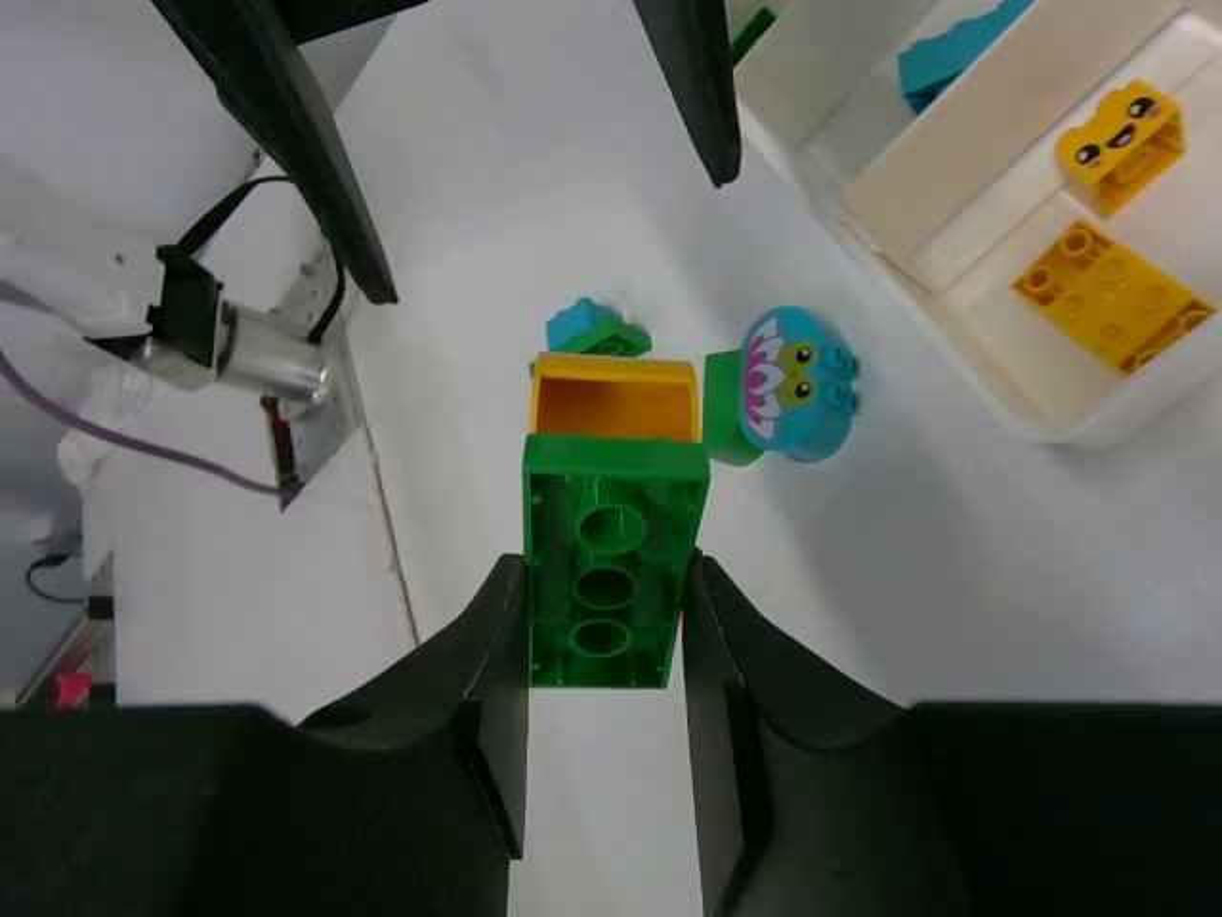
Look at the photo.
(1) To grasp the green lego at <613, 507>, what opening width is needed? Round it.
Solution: 3 cm
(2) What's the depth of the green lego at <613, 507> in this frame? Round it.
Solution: 13 cm
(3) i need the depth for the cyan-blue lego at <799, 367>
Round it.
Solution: 31 cm
